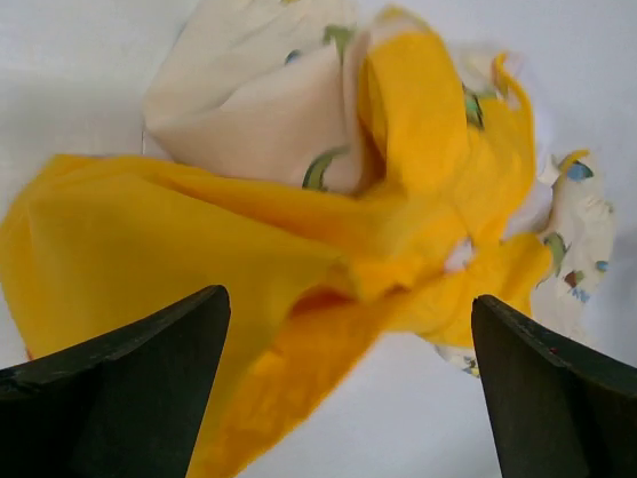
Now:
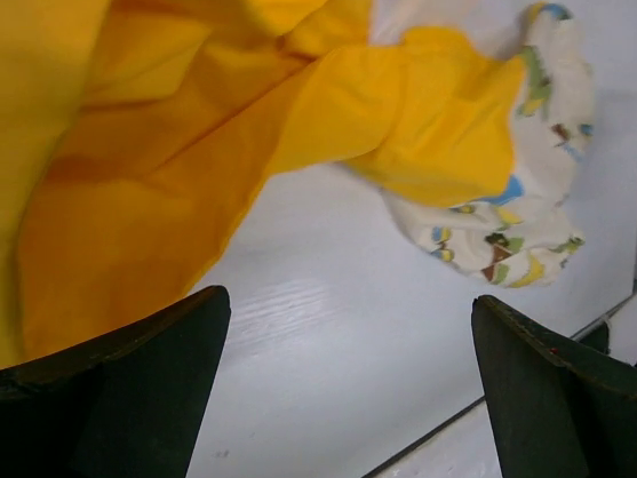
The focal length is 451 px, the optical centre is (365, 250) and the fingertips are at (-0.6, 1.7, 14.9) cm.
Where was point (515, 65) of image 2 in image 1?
[545, 257]
